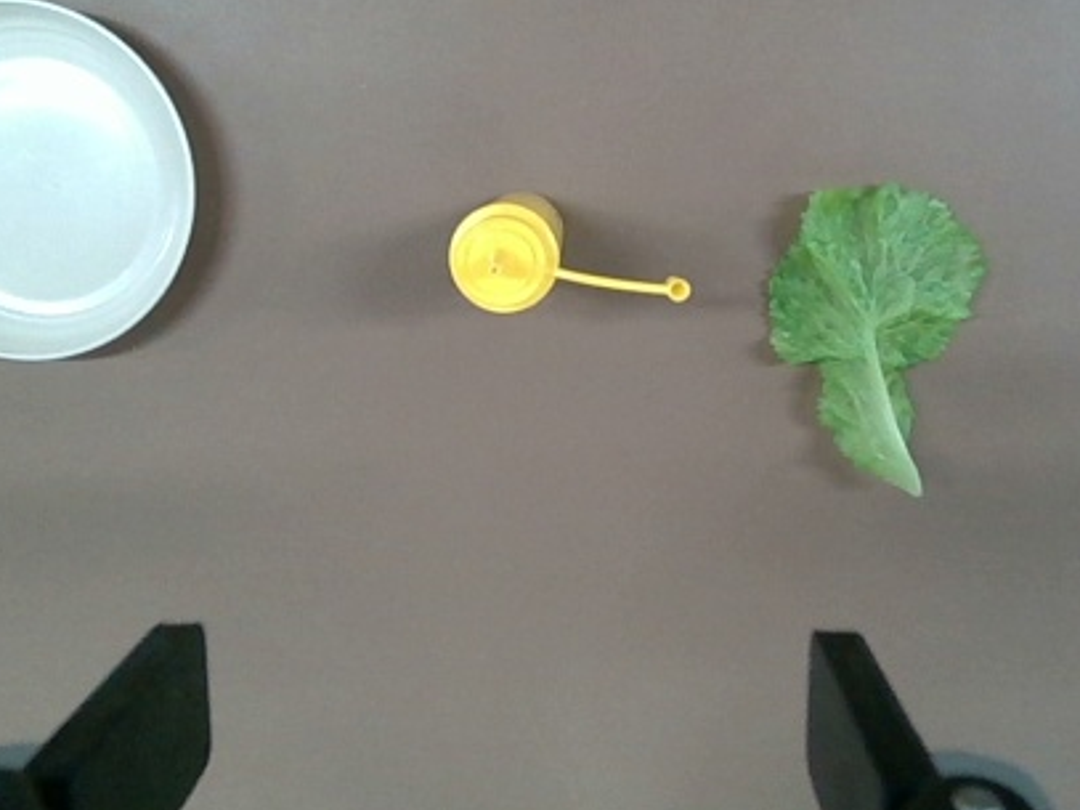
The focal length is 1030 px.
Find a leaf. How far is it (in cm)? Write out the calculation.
Pixel: (877, 282)
Opposite edges: (831, 431), (903, 189)
Size in pixels = √((903 − 831)² + (431 − 189)²) = 252 px
Physical size ≈ 14.1 cm
Depth = focal length × physical size ÷ size in pixels = 1030 × 14.1 ÷ 252 = 57.6 cm
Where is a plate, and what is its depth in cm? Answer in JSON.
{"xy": [14, 168], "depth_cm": 57.6}
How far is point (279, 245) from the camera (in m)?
0.588
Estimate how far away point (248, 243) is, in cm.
58.8
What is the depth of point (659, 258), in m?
0.586
